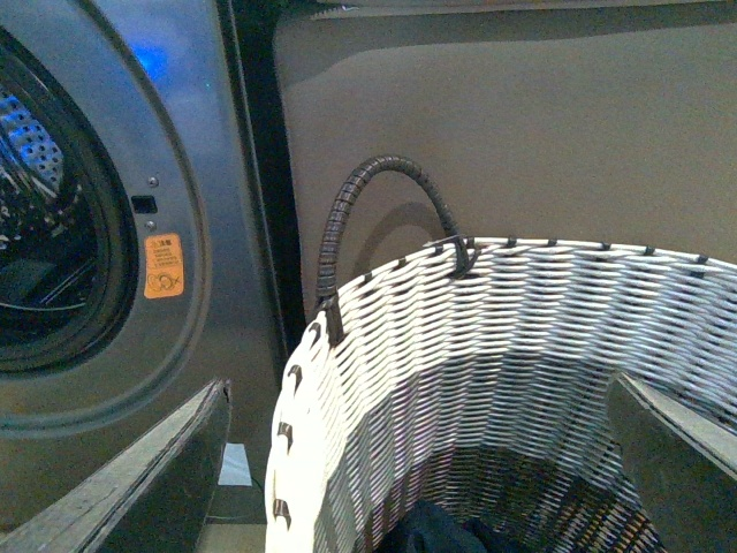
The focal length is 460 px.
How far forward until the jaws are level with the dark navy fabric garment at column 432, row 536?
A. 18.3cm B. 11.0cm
A
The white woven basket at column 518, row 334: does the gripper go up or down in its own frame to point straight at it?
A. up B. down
B
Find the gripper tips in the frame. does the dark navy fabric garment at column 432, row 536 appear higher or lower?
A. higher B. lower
B
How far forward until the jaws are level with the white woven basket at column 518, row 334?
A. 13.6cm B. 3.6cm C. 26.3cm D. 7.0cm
C
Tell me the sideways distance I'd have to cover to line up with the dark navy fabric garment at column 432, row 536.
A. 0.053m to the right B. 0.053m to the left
A
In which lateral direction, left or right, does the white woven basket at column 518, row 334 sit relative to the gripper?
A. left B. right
B
